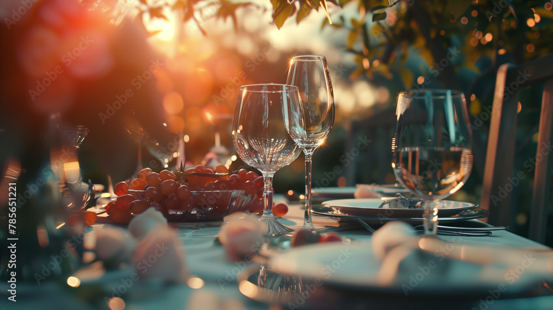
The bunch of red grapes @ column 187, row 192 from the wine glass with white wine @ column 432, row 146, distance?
36 centimeters.
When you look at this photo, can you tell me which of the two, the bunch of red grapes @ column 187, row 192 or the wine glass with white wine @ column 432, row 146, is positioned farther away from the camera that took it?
The bunch of red grapes.
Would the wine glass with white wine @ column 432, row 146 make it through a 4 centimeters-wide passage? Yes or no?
No.
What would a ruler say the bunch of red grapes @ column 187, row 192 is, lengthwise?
27 centimeters.
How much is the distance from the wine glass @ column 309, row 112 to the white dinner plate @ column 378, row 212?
18 centimeters.
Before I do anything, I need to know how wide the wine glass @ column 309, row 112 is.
7 centimeters.
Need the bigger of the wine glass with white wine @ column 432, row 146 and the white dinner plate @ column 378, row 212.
The white dinner plate.
